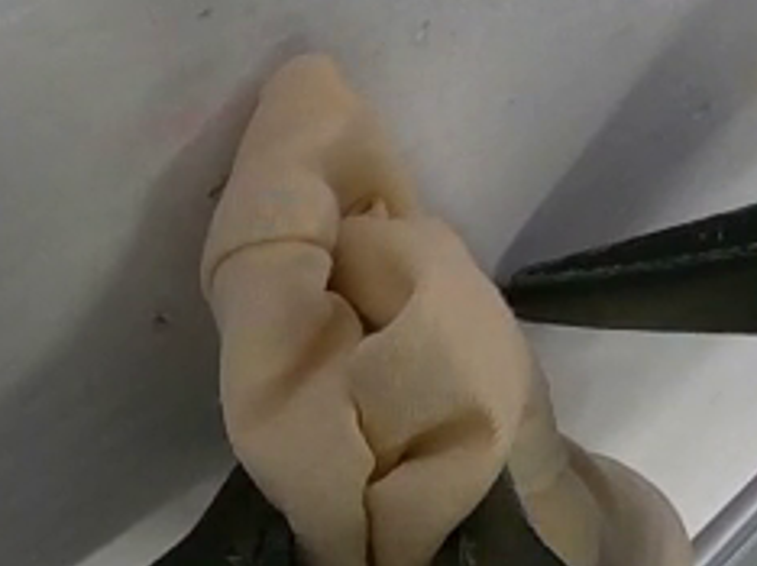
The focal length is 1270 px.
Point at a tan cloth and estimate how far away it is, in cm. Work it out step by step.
Position in the image: (383, 376)
Edge pixels: (280, 510), (517, 330)
Apparent span = √((517 - 280)² + (510 - 330)²) = 298 px
Real span ≈ 2.8 cm
Depth = focal length × real span / apparent span = 1270 × 2.8 / 298 = 11.9 cm
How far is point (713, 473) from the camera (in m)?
0.301
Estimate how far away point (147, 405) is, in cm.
13.6
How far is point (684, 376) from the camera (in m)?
0.252
